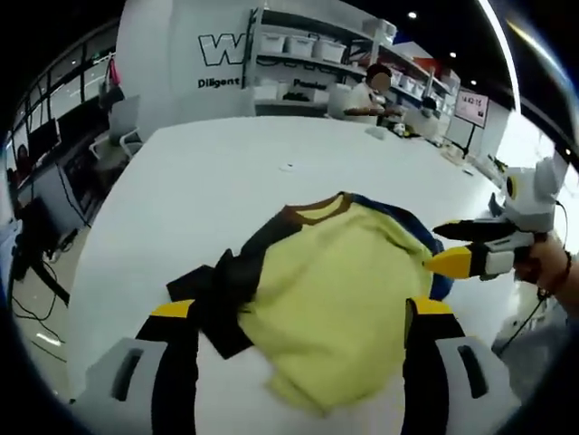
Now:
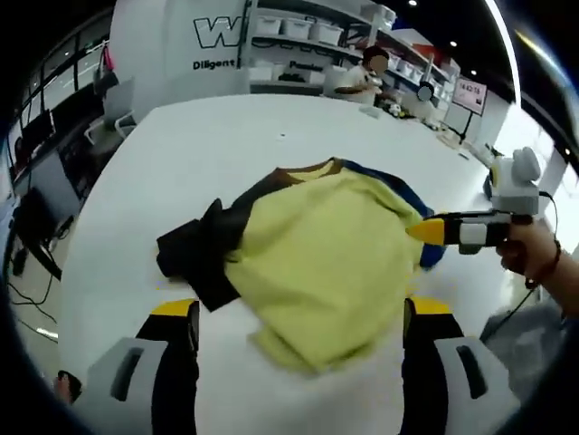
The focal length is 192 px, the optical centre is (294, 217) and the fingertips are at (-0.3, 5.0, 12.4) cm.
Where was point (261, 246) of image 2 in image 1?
[274, 296]
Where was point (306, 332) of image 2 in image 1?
[318, 378]
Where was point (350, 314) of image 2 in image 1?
[360, 360]
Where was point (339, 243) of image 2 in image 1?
[350, 287]
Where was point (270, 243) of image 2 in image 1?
[282, 291]
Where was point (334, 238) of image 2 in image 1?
[345, 282]
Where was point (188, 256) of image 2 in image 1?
[202, 309]
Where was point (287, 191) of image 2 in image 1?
[298, 235]
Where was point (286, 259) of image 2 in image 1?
[298, 308]
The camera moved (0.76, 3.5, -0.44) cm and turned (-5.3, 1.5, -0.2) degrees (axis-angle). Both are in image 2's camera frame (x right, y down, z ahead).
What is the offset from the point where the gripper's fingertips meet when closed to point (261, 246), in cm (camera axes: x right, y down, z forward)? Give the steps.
Match in image 1: (274, 296)
Lens distortion: too large to triangulate
Depth: about 20.2 cm
Right of the camera: about -3.4 cm
Down from the camera: about 3.2 cm
From the fingertips = (right, down, depth) - fingertips = (-3.4, 3.2, 20.2) - (-0.3, 5.0, 12.4) = (-3.1, -1.8, 7.8) cm
Between the fingers? no
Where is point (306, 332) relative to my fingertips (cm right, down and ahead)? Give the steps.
Match in image 1: (318, 378)
Lens distortion: too large to triangulate
Depth: about 15.4 cm
Right of the camera: about 1.2 cm
Down from the camera: about 10.6 cm
From the fingertips = (right, down, depth) - fingertips = (1.2, 10.6, 15.4) - (-0.3, 5.0, 12.4) = (1.5, 5.6, 3.0) cm
Between the fingers? no
